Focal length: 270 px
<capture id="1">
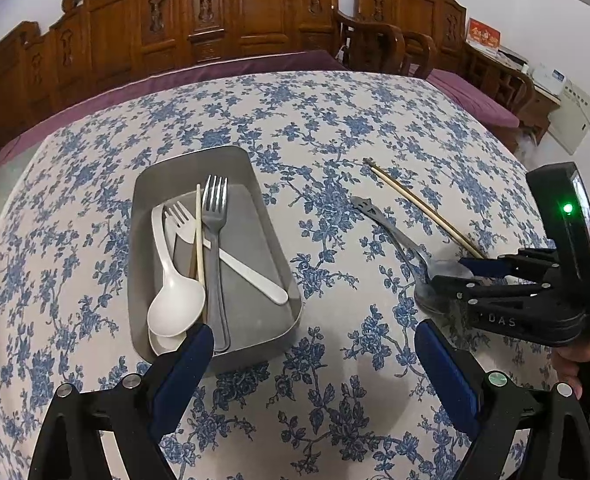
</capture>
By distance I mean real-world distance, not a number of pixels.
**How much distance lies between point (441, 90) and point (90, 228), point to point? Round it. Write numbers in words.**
one hundred twelve centimetres

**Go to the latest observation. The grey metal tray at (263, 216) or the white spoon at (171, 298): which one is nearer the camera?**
the white spoon

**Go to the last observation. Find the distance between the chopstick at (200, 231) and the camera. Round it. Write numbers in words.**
twenty-five centimetres

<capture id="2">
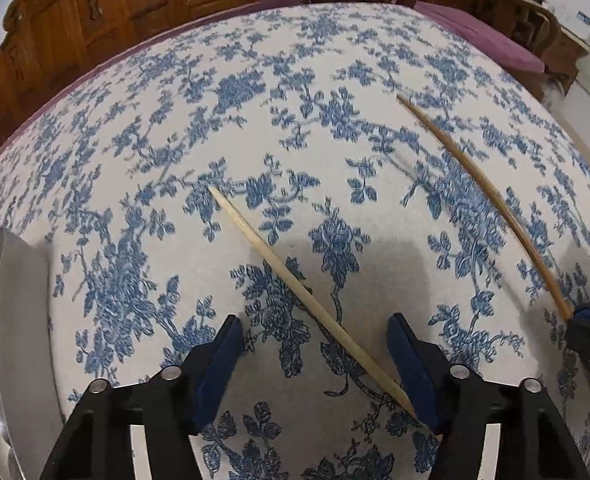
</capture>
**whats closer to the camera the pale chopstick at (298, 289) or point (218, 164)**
the pale chopstick at (298, 289)

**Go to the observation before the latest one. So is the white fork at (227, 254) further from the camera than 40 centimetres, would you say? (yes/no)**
no

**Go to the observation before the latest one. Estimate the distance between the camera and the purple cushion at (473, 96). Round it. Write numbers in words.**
eighty-eight centimetres

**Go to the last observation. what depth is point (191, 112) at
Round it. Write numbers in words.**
twenty-one centimetres

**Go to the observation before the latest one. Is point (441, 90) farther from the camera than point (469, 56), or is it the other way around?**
point (469, 56)

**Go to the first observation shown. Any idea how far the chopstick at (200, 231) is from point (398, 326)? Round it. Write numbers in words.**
twenty centimetres

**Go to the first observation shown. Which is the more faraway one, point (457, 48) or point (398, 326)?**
point (457, 48)

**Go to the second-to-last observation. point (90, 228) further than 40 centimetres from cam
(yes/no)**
no

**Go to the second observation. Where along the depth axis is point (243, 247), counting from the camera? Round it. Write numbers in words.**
fifteen centimetres

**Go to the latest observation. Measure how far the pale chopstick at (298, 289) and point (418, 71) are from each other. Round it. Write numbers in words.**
twenty-five centimetres

